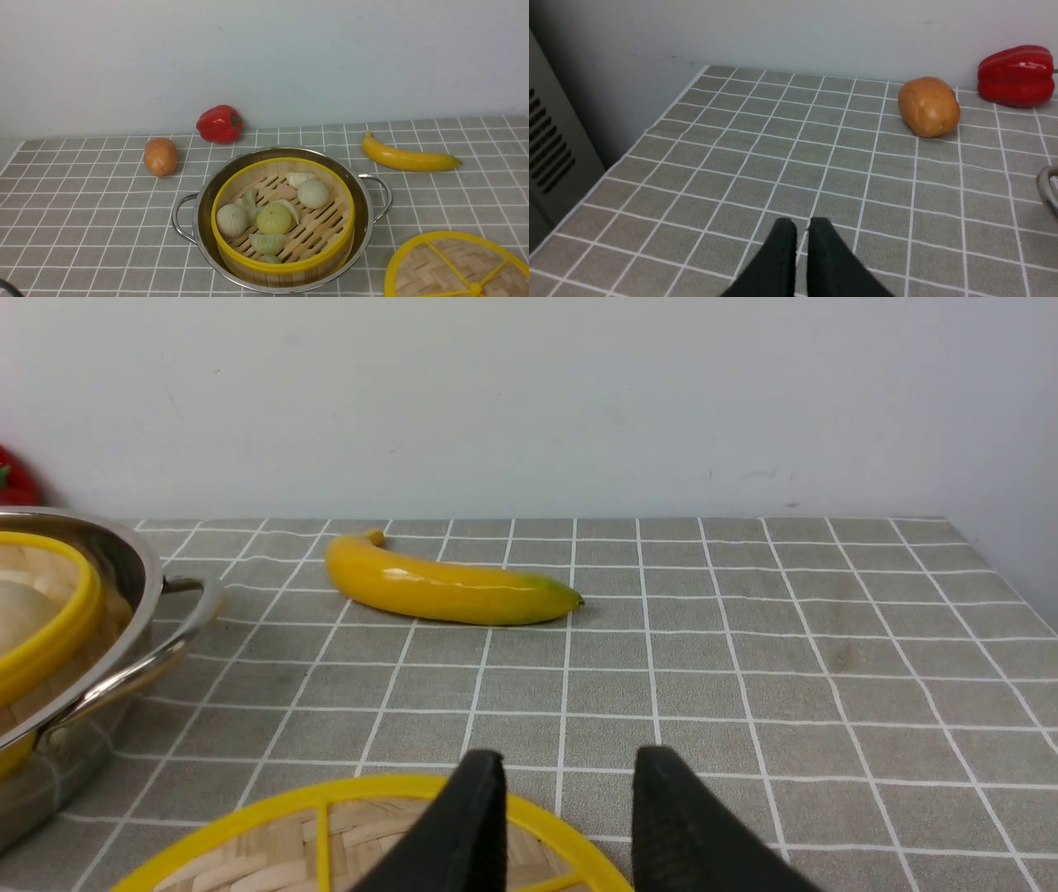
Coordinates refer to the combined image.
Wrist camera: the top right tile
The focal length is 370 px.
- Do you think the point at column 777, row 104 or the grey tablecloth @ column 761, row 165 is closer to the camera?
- The grey tablecloth @ column 761, row 165
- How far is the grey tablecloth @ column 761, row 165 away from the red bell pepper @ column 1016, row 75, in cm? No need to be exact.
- 32 cm
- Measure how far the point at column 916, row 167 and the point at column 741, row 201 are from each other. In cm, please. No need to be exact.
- 19 cm
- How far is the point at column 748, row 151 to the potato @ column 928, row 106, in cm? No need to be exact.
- 20 cm
